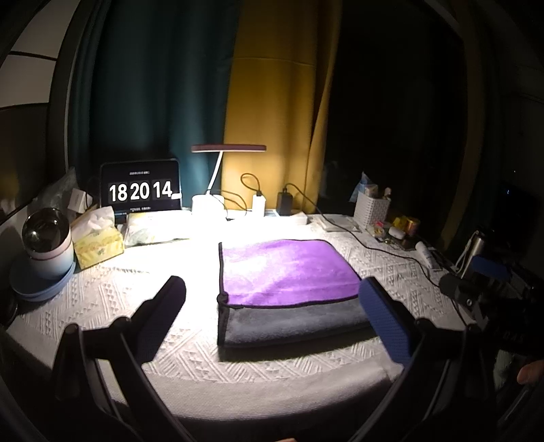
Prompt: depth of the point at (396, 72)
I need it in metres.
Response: Close to 0.615 m.

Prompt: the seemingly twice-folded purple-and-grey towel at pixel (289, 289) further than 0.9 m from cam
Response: No

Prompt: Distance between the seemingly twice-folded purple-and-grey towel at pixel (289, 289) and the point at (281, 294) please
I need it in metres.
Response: Best guess: 0.021 m.

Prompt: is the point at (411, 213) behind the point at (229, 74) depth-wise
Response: Yes

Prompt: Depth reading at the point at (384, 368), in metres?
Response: The camera is 0.220 m from the point at (384, 368).

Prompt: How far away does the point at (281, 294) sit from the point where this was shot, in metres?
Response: 0.366 m from the camera.

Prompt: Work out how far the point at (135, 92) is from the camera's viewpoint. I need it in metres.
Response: I'd say 0.439 m.

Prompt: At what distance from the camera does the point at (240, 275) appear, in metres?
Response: I'd estimate 0.398 m.

